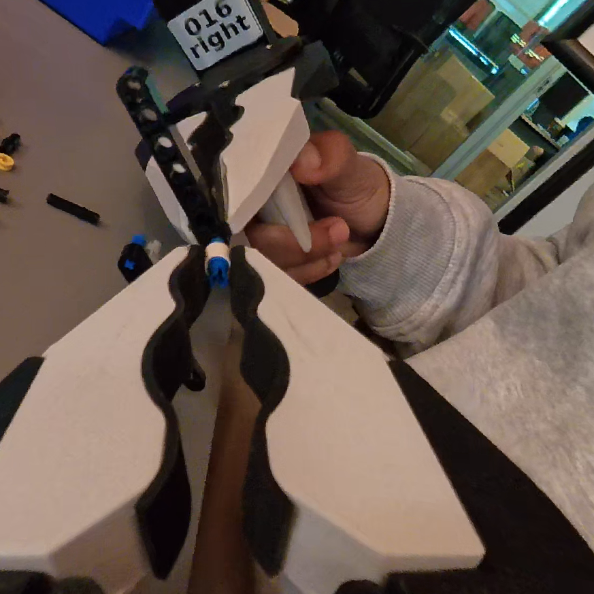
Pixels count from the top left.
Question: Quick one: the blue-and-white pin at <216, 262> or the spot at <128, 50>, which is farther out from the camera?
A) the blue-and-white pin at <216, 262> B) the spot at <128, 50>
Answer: B)

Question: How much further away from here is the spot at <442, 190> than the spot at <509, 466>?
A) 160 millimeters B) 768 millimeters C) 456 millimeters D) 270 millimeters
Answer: D)

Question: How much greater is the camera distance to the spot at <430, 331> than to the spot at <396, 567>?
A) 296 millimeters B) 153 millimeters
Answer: A)

